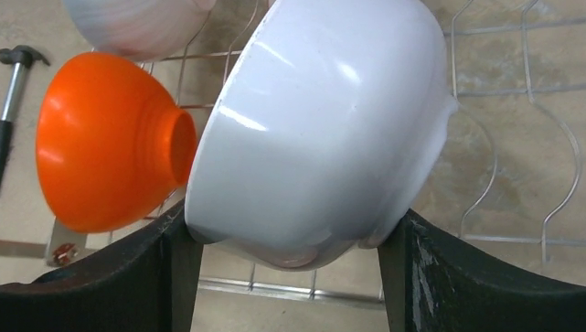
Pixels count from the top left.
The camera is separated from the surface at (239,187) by 9.9 centimetres.
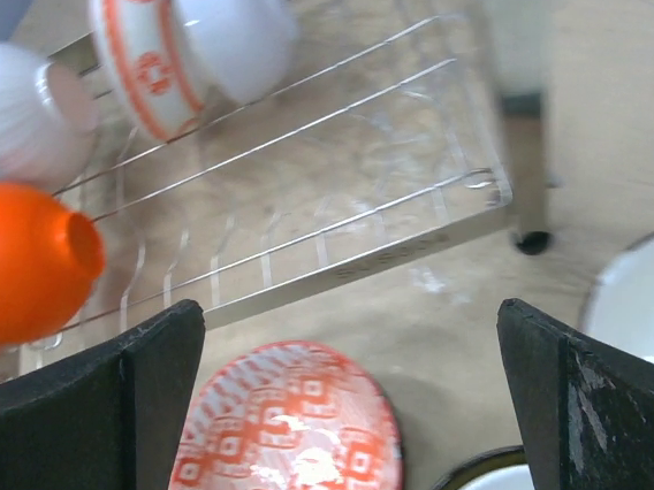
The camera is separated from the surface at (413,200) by 34.5 centimetres.
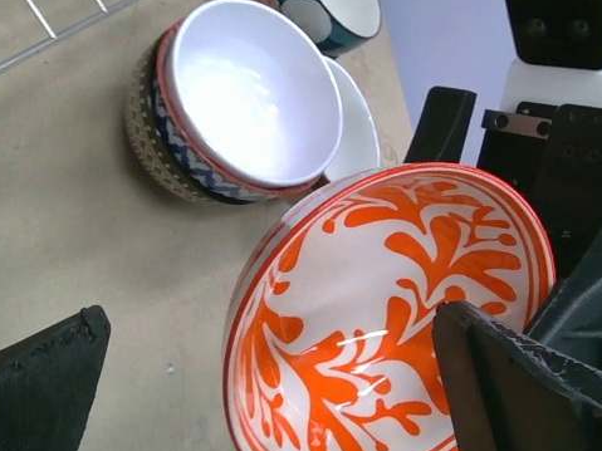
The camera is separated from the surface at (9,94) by 27.9 centimetres.
